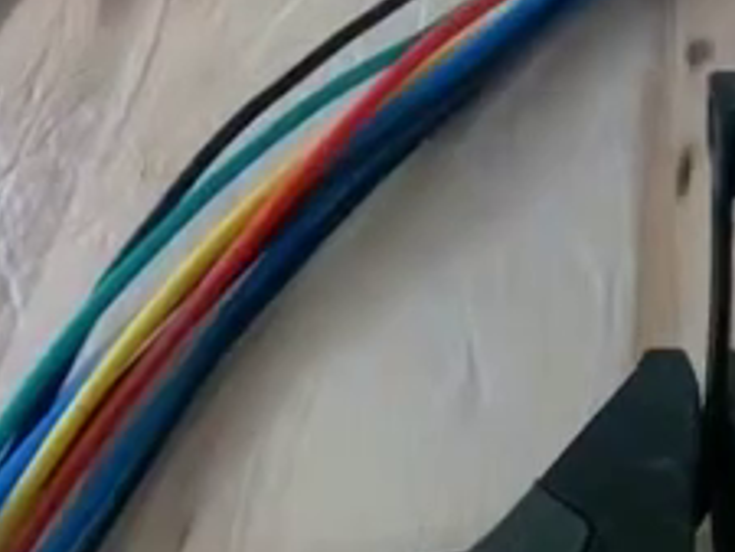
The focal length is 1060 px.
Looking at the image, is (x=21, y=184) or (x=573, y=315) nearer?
(x=573, y=315)

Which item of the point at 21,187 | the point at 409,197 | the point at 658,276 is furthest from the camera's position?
the point at 21,187

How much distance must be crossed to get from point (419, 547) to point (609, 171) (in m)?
0.05

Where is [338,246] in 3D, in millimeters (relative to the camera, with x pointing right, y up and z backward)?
(-3, 4, -142)

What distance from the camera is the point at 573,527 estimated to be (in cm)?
6.7

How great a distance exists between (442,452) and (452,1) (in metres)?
0.08

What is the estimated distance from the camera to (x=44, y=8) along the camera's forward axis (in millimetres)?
197

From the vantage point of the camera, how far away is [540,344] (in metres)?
0.12

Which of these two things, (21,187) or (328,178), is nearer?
(328,178)

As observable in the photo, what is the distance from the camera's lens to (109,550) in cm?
12.6

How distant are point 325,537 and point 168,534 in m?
0.02

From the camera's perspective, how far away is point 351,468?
4.79 inches

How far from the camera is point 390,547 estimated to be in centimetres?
11.5

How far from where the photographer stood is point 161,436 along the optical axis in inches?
5.20

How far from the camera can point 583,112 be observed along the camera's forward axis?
0.14 m

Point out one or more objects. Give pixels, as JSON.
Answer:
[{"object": "ziptie", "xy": [723, 259]}, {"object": "cables", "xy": [360, 148]}]

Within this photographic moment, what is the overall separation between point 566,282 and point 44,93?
98 millimetres

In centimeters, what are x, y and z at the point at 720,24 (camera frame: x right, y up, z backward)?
(5.0, 3.6, -14.3)
